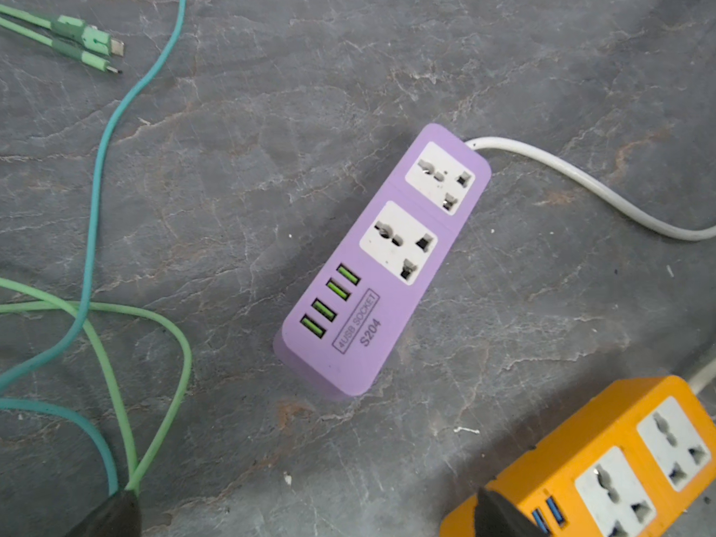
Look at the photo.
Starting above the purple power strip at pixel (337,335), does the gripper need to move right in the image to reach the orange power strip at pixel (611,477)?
yes
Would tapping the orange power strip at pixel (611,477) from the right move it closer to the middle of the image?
yes
